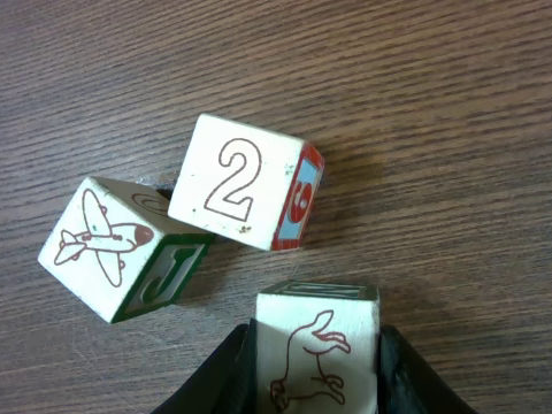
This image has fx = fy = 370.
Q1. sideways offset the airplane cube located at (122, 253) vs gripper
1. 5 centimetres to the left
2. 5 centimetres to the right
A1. 1

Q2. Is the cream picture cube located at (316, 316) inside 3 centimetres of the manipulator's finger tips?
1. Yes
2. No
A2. 1

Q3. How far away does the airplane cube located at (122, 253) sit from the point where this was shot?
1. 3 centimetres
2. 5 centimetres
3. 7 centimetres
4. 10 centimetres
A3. 4

